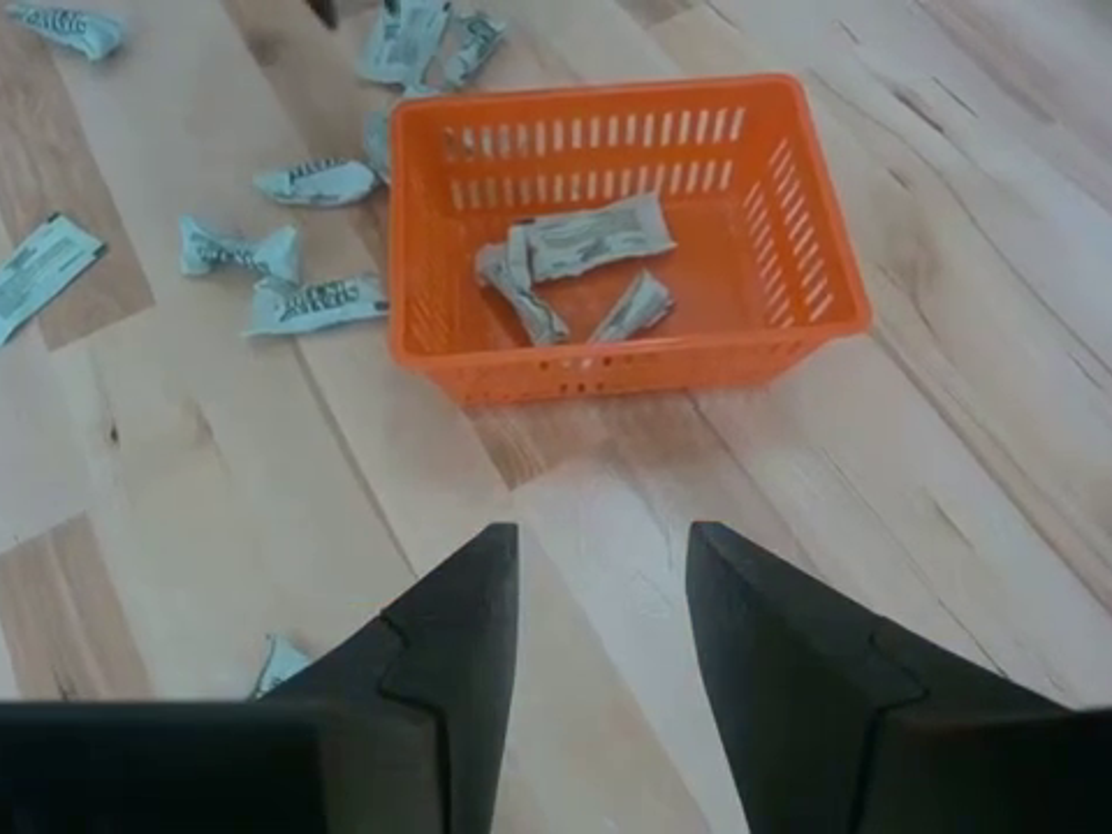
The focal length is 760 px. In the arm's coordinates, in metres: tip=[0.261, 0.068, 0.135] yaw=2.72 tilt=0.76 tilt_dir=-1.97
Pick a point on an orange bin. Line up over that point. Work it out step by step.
Orange bin: at (508, 158)
Where the gripper would land: (572, 659)
Gap right in the image: about -0.024 m
Gap up in the image: about 0.188 m
Image right, in the arm's axes = (cos(yaw), sin(yaw)) = (cos(2.72), sin(2.72)) = (-0.912, 0.409)
Image up, in the arm's axes = (-sin(yaw), cos(yaw)) = (-0.409, -0.912)
Move = gap right * image right + gap up * image up = -0.024 * (-0.912, 0.409) + 0.188 * (-0.409, -0.912) = (-0.055, -0.181) m
New position = tip + move = (0.261, 0.068) + (-0.055, -0.181) = (0.206, -0.113) m
Distance to move = sqrt((-0.055)^2 + (-0.181)^2) = 0.189 m
Lined up already (within 0.02 m)? 0.189 >= 0.02, so no
